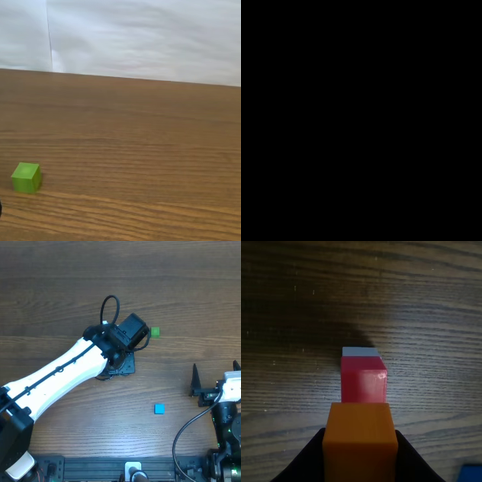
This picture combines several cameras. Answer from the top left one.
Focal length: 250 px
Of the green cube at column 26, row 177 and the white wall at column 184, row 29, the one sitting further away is the white wall.
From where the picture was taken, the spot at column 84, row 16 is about 0.57 m away.
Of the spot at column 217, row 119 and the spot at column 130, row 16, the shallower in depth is the spot at column 217, row 119.
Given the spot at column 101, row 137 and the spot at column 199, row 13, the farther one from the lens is the spot at column 199, row 13.
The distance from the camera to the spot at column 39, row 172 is 0.32 m.
